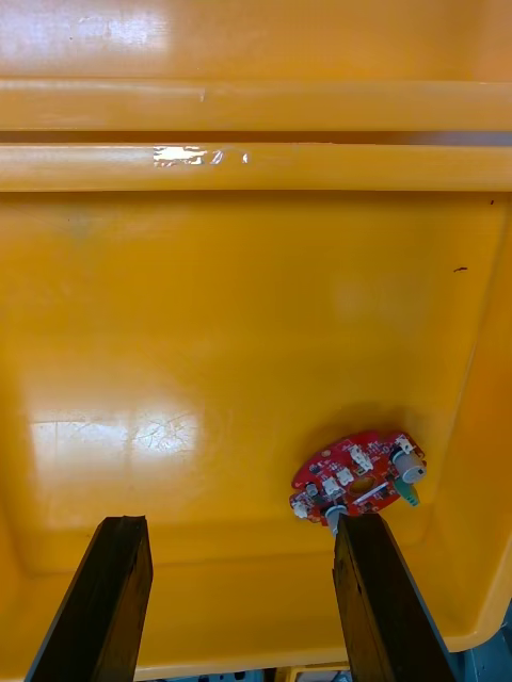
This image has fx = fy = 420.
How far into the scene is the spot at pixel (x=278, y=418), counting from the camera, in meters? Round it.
0.26
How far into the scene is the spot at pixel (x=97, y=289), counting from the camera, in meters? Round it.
0.22
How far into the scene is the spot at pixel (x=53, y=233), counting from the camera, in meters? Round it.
0.21
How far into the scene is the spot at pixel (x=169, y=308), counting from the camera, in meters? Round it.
0.23
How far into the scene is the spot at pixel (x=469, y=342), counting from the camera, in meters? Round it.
0.25
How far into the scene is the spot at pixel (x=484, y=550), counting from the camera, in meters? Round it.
0.26
